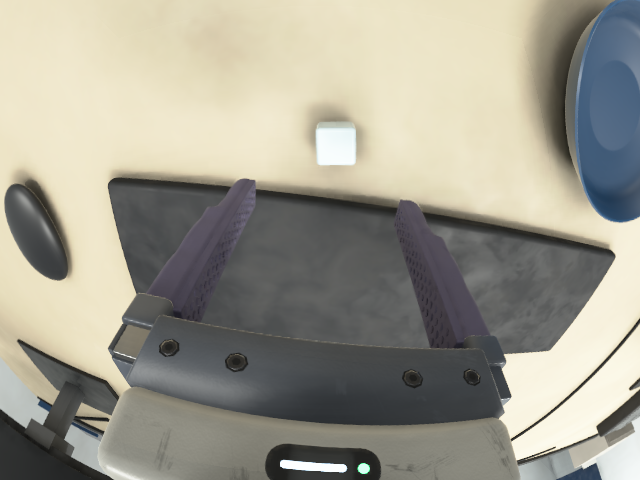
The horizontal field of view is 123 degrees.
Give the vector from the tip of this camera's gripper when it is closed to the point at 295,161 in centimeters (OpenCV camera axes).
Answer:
(-2.4, -4.2, 6.9)

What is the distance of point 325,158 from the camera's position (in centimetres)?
20.5

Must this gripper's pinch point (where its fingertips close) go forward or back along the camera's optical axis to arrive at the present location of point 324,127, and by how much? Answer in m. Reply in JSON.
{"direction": "forward", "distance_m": 0.029}

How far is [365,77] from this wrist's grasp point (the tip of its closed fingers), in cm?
10.8

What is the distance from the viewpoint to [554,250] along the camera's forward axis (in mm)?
250

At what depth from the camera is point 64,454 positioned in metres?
0.372

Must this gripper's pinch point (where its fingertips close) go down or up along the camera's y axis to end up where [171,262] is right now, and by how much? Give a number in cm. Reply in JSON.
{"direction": "down", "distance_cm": 2.9}

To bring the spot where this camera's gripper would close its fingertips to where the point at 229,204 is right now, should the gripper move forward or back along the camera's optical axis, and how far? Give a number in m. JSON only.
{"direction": "back", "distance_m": 0.036}

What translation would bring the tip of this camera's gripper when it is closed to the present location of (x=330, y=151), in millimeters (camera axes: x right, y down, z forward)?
(4, -40, 36)

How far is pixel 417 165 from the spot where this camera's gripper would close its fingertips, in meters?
0.109

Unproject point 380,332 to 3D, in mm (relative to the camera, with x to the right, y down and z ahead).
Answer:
(68, 103, 318)

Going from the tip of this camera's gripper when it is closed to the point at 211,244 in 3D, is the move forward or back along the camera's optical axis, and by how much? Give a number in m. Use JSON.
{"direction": "back", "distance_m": 0.061}

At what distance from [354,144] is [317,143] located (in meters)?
0.026

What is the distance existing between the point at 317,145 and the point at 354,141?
26mm

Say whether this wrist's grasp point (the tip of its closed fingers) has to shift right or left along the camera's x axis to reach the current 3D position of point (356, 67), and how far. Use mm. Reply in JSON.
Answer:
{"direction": "right", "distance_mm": 23}

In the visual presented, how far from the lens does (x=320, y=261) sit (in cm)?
26.7

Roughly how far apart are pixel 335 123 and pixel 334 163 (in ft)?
0.102

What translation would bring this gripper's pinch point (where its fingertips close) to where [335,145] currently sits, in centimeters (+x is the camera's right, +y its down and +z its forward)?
(0.7, -4.4, 3.3)

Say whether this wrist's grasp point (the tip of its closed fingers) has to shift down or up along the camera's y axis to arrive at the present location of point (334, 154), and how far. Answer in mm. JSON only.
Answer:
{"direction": "up", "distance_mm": 39}

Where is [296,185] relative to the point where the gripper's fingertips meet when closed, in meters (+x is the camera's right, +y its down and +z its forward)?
(-0.024, -0.024, 0.081)
